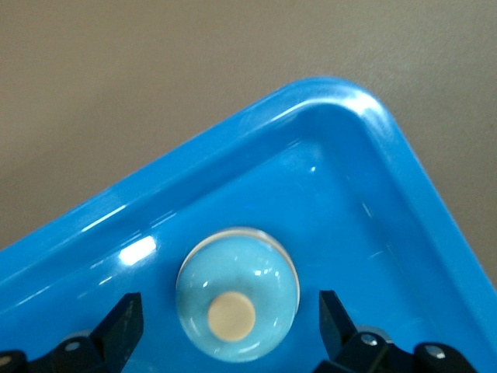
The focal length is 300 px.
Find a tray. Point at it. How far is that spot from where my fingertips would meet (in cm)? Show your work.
Where the fingertips would meet: at (230, 297), depth ≈ 16.4 cm
Tray: at (313, 166), depth ≈ 16.5 cm
Ahead = object depth - fingertip depth = 16.5 - 16.4 = 0.1 cm
Right of the fingertips ≈ 4.5 cm
Down from the fingertips ≈ -7.1 cm
Straight-line distance = sqrt(ahead^2 + right^2 + down^2) = sqrt(0.1^2 + 4.5^2 + (-7.1)^2) = 8.4 cm
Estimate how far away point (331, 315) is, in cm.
12.5
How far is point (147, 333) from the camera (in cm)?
16.6
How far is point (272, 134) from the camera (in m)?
0.144
